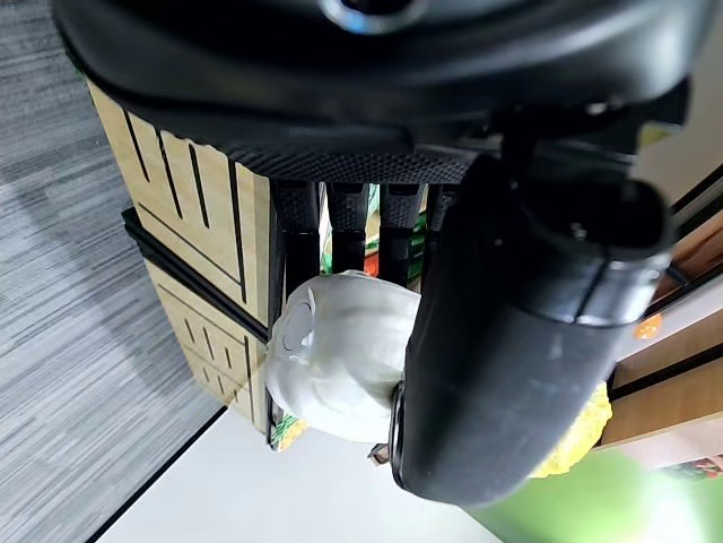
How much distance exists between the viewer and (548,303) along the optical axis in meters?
0.049

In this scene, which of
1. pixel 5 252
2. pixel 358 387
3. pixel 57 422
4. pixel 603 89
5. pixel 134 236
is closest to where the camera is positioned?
pixel 603 89

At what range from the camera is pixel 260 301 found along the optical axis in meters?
0.770

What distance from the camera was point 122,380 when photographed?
4.444ft

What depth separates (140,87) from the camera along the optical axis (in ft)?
0.167

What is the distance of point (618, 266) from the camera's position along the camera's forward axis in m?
0.045

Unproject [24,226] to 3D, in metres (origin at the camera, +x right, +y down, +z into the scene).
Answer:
(-0.773, -0.131, 0.740)

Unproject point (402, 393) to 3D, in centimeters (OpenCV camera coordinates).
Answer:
(0.8, 3.3, 10.5)

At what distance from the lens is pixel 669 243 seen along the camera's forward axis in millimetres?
46

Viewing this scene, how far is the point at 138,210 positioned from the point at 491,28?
103.8 cm

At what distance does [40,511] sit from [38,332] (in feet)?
3.424

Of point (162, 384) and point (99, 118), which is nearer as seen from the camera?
point (99, 118)

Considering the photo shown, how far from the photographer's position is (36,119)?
64.6 cm

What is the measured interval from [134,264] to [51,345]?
31.4cm

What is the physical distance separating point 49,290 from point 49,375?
13.30 inches

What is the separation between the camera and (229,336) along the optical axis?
1032 mm

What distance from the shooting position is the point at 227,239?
0.676m

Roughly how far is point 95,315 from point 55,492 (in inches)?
38.53

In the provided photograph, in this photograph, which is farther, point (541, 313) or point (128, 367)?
point (128, 367)

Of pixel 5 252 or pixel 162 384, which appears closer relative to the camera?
pixel 5 252

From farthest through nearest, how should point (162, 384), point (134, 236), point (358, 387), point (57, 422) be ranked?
point (162, 384) > point (57, 422) > point (134, 236) > point (358, 387)

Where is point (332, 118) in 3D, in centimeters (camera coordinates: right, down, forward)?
(-0.7, -2.5, 5.2)

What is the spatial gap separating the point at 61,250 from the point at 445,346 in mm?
1121
